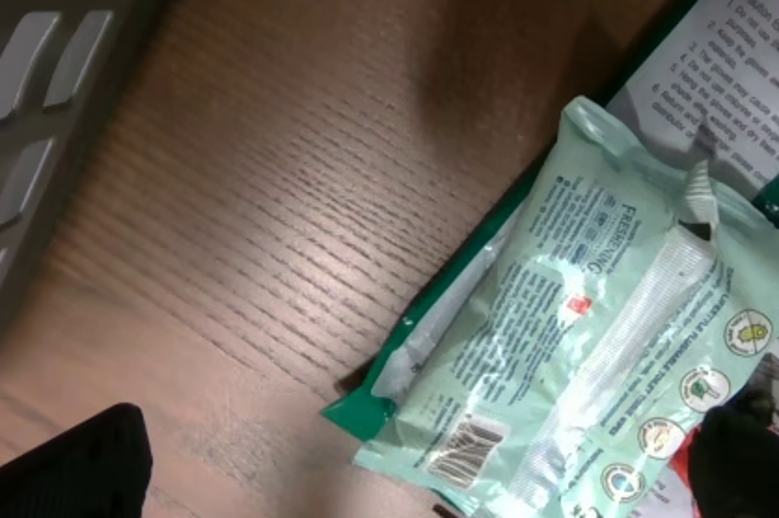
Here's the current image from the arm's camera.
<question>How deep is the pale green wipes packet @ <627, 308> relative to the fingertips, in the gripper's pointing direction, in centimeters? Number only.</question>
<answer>6.5</answer>
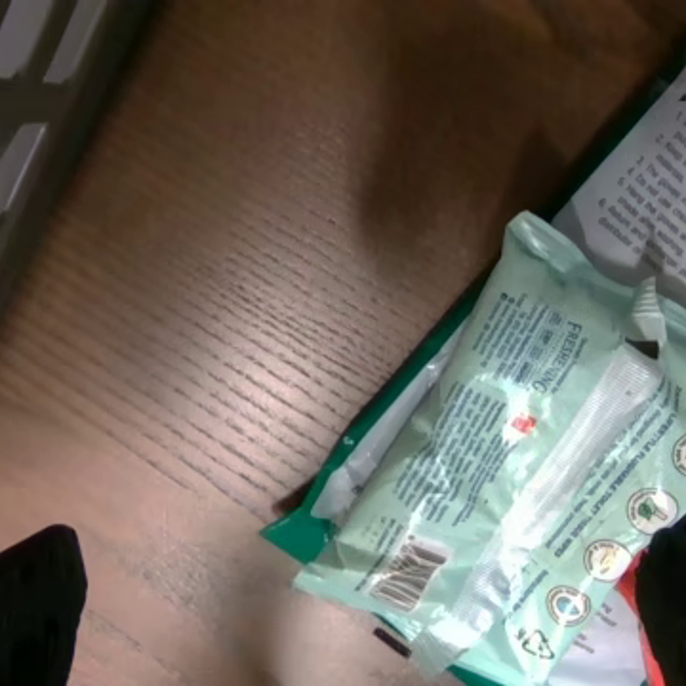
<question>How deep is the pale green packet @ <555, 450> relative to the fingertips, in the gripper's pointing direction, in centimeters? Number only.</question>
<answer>6.5</answer>
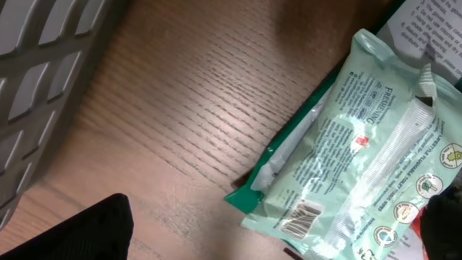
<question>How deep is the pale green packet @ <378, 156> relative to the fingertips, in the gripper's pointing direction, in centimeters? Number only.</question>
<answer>6.5</answer>
